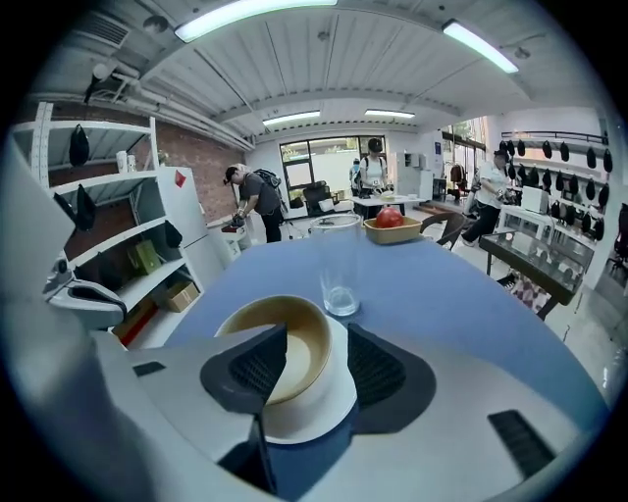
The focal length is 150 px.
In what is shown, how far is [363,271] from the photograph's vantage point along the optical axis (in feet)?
0.98

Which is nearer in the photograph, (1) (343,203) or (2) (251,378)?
(2) (251,378)

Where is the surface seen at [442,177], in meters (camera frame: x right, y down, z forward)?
(4.831, -2.835, 4.338)

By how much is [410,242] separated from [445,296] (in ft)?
0.72

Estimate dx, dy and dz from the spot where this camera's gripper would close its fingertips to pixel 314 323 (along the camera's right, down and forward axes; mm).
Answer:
(5, 29, 53)

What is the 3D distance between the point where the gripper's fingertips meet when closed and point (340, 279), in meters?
0.08

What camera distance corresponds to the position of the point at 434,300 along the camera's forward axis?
19.1 cm

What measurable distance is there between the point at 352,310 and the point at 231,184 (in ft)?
13.47

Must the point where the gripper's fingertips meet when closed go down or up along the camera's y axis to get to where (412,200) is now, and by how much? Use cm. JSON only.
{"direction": "up", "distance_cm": 60.4}

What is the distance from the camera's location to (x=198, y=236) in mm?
1470

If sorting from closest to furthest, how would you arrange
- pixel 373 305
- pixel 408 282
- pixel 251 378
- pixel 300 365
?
pixel 251 378
pixel 300 365
pixel 373 305
pixel 408 282

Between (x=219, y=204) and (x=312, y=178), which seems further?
(x=312, y=178)

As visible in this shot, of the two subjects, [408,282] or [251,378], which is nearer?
[251,378]

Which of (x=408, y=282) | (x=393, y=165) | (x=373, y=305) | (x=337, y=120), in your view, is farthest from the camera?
(x=393, y=165)

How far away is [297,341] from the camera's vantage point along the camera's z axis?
0.16 meters

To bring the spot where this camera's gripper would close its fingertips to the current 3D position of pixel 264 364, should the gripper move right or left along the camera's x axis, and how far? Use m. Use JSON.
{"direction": "left", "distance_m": 0.025}

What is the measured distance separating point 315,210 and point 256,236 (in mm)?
1557

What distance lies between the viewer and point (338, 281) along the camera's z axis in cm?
17.5

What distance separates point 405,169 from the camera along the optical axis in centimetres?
386.2

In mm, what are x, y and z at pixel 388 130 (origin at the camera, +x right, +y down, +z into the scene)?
(2319, -3915, 3737)

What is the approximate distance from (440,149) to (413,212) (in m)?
3.18

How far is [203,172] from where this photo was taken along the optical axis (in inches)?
88.37

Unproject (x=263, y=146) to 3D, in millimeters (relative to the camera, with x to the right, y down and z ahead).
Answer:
(-1624, -3218, 3841)

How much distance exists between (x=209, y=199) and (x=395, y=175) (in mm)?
4967

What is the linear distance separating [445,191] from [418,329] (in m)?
6.55

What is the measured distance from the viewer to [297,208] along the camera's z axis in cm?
476.4

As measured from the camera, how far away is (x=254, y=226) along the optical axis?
3488 mm
